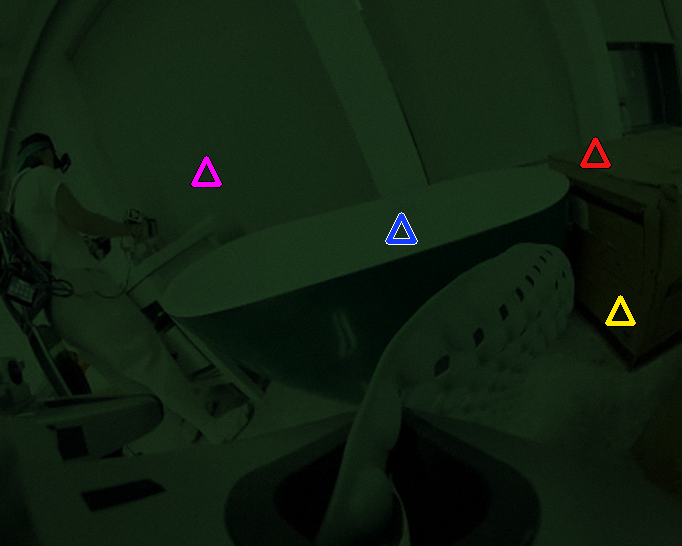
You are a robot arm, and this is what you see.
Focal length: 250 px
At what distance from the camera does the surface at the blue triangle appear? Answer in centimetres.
Approx. 93.5 cm.
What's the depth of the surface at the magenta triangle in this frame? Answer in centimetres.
Approx. 130.1 cm.
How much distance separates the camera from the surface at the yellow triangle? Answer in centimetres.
Approx. 42.4 cm.
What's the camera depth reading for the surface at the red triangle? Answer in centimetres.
Approx. 47.5 cm.
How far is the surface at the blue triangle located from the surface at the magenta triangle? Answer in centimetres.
Approx. 109.1 cm.
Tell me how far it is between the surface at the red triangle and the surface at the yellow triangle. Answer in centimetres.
Approx. 46.5 cm.
